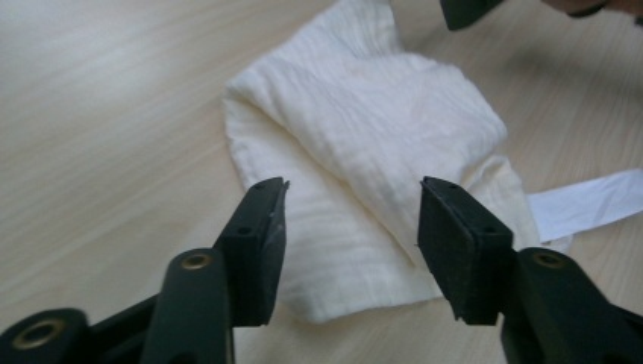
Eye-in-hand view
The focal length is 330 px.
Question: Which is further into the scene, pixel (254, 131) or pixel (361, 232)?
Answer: Pixel (254, 131).

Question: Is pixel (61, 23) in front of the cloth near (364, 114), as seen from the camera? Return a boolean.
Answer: False

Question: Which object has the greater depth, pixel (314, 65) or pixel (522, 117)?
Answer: Pixel (522, 117).

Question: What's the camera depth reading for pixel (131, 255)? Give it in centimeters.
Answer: 14.6 centimeters.

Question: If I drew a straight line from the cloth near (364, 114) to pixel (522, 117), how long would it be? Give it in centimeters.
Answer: 14.9 centimeters.

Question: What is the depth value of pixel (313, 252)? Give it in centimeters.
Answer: 15.2 centimeters.

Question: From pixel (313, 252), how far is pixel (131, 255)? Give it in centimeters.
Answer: 8.1 centimeters.

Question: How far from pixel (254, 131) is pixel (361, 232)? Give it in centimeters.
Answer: 8.2 centimeters.

